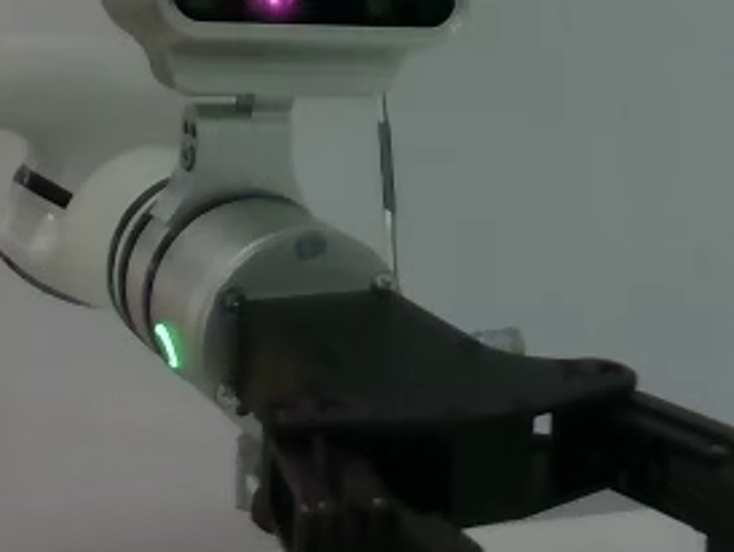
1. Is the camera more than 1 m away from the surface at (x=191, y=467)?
no
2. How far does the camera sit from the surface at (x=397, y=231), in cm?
about 80.7 cm
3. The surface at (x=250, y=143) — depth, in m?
about 0.455 m
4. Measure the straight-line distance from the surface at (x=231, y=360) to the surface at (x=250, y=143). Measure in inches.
about 2.8 in
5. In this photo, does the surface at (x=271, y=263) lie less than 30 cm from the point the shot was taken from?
no
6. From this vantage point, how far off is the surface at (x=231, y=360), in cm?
about 41.5 cm
